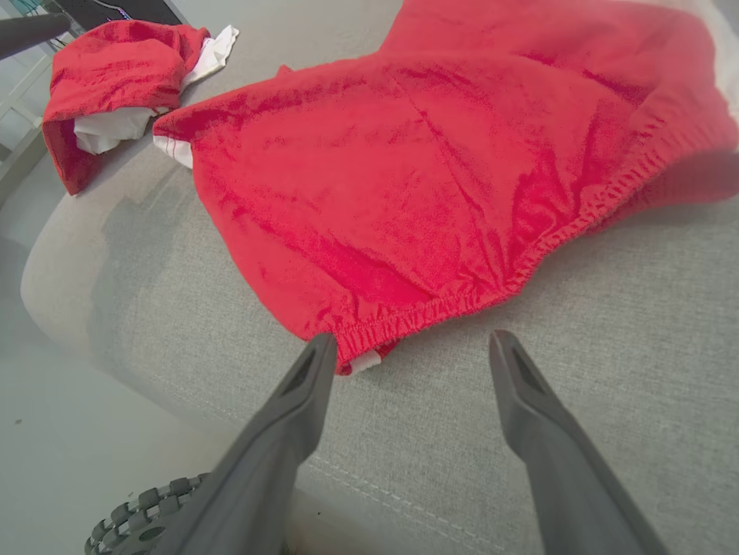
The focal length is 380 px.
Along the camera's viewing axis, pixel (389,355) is 185 mm out.
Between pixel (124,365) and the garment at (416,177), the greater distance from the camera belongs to pixel (124,365).
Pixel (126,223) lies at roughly 368 mm from the camera.
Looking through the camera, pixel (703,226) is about 142 mm away.
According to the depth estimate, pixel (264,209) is 250 mm from the camera.
